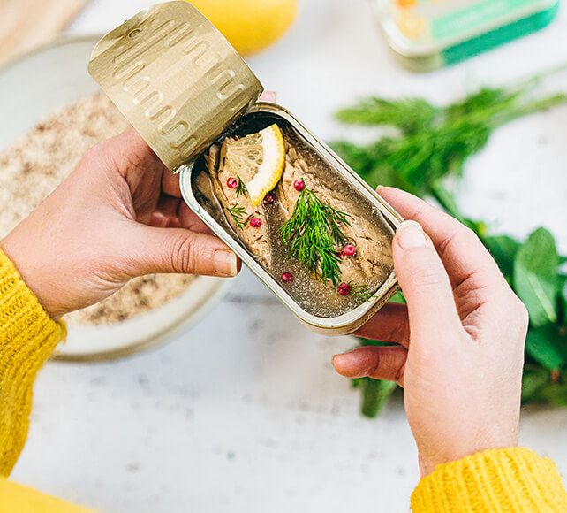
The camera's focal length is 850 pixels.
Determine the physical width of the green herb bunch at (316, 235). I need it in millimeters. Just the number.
32
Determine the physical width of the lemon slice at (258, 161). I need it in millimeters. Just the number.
27
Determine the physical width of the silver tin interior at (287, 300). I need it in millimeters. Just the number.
65
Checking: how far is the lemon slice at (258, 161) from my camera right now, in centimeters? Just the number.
39.5
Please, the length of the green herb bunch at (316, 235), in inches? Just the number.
1.8
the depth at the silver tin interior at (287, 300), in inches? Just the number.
15.0
